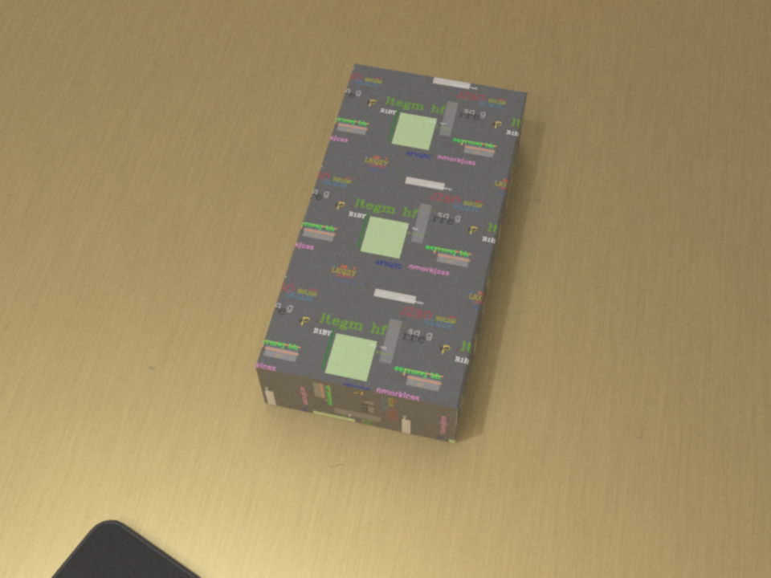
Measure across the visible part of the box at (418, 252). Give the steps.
Real size ≈ 8.9 cm
Edges: (301, 227), (492, 268)
Size in pixels = √((492 - 301)² + (268 - 227)²) = 195 px
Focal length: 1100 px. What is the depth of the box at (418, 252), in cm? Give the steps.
Distance = focal length · real size / size in pixels = 1100 · 8.9 / 195 = 50.2 cm
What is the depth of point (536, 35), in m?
0.61
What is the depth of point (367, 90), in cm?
54.7
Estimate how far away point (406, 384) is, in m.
0.47
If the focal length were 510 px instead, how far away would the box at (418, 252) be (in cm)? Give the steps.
Distance = focal length · real size / size in pixels = 510 · 8.9 / 195 = 23.3 cm
